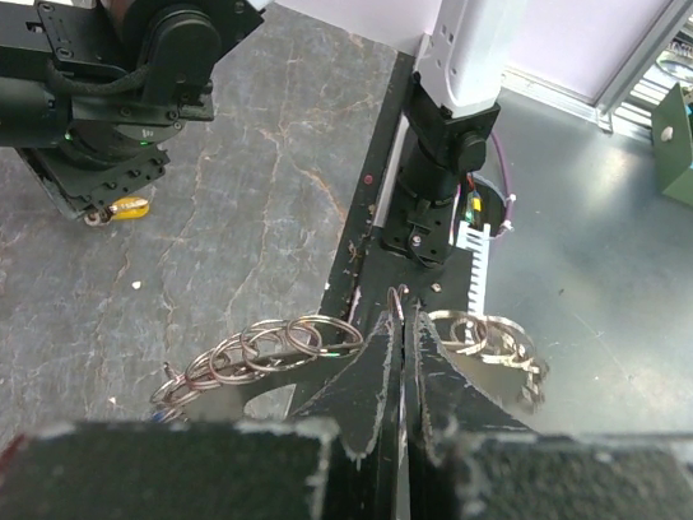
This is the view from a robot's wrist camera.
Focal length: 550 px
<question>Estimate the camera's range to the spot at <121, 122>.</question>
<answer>32 centimeters.</answer>
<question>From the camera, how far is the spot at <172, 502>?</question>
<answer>3 centimeters.</answer>
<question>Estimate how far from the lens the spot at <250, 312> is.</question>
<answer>49 centimeters.</answer>
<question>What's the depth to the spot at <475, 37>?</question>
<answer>41 centimeters.</answer>
